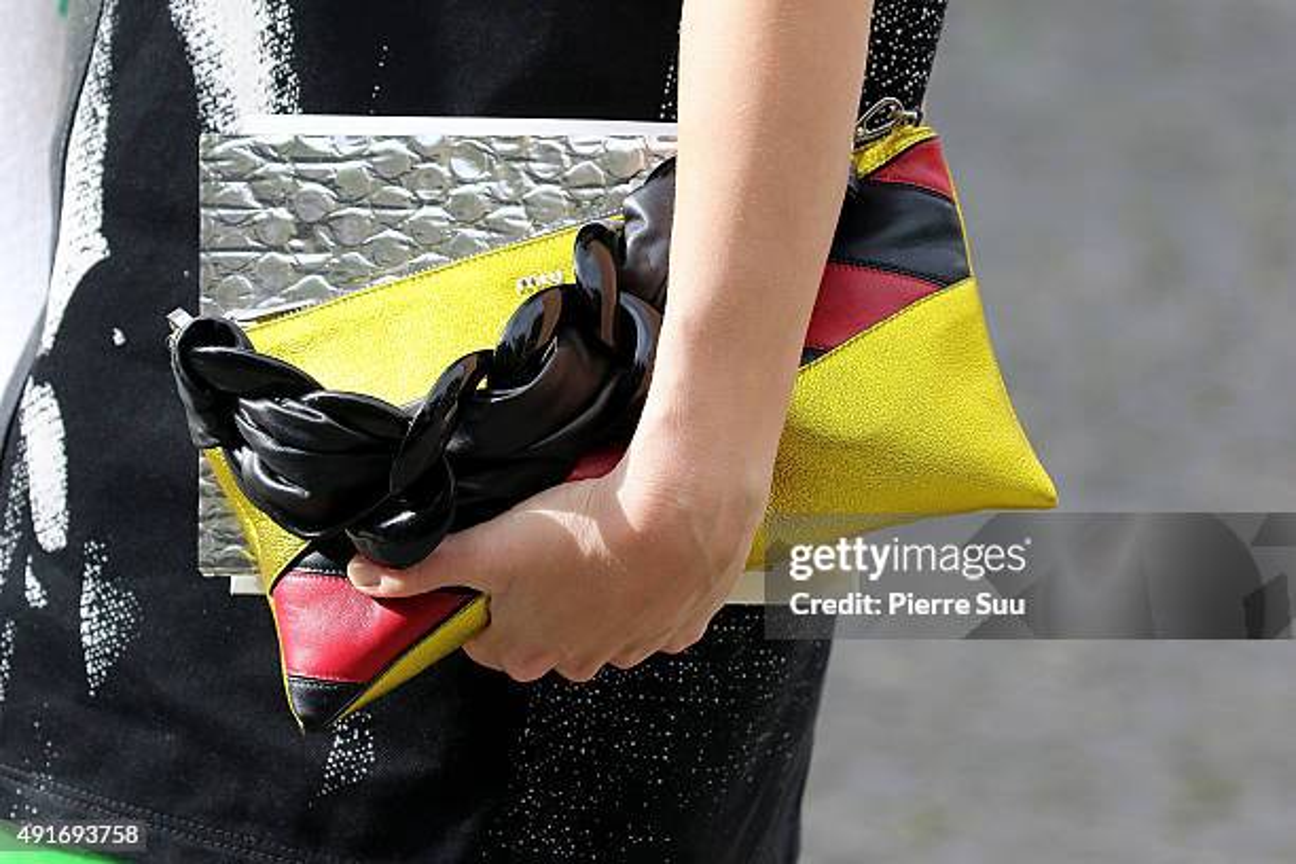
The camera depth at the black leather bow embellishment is 1059 mm.
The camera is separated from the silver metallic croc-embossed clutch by 1128 mm.
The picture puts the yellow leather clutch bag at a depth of 1126 mm.
